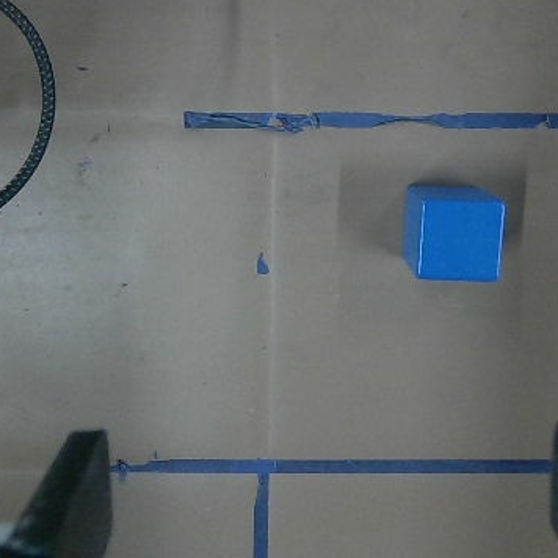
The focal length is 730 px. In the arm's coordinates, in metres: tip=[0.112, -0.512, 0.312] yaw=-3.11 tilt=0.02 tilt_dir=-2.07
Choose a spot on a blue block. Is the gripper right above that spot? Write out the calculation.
Blue block: at (452, 221)
Spot straight below the gripper: (288, 224)
Error right in the image ≈ 0.092 m
Error up in the image ≈ 0.008 m
Image right, in the arm's axes = (cos(yaw), sin(yaw)) = (cos(-3.11), sin(-3.11)) = (-1.000, -0.032)
Image up, in the arm's axes = (-sin(yaw), cos(yaw)) = (0.032, -1.000)
Move = error right × image right + error up × image up = 0.092 × (-1.000, -0.032) + 0.008 × (0.032, -1.000) = (-0.092, -0.011) m
Goal = tip + move = (0.112, -0.512) + (-0.092, -0.011) = (0.020, -0.523) m
Length of the move = √((-0.092)² + (-0.011)²) = 0.093 m
Lined up (within 0.02 m)? 0.093 ≥ 0.02, so no
